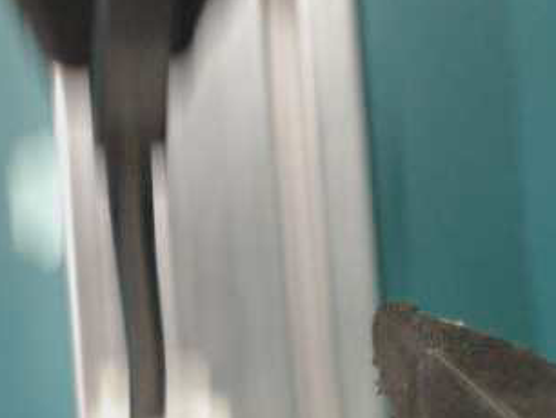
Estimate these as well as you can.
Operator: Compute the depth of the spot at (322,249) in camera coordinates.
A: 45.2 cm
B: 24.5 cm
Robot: B: 24.5 cm
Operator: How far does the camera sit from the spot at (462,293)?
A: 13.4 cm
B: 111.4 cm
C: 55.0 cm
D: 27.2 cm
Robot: D: 27.2 cm
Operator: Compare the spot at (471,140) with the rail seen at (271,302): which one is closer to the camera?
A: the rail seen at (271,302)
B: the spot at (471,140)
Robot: A: the rail seen at (271,302)
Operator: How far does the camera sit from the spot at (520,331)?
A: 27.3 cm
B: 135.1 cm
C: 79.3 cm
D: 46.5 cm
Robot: A: 27.3 cm
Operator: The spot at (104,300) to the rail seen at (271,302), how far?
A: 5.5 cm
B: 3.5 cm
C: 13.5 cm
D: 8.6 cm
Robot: B: 3.5 cm
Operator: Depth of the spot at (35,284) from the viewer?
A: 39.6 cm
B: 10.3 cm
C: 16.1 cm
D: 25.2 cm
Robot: D: 25.2 cm
